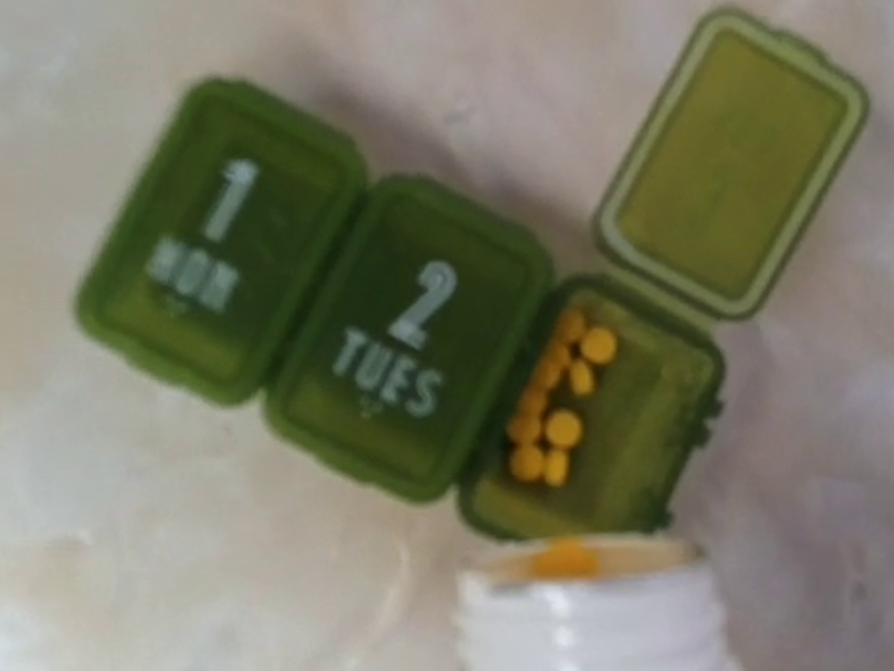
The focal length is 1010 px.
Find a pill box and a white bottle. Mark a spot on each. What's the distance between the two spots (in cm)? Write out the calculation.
Pill box: at (414, 353), depth ≈ 13.5 cm
White bottle: at (608, 666), depth ≈ 7.6 cm
Offset in the image plane ≈ 3.2 cm
Depth offset = 13.5 − 7.6 = 5.9 cm
Distance = √(offset in the image plane² + depth offset²) = √(3.2² + 5.9²) = 6.7 cm
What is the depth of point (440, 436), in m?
0.136
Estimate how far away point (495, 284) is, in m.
0.139
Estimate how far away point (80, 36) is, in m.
0.151
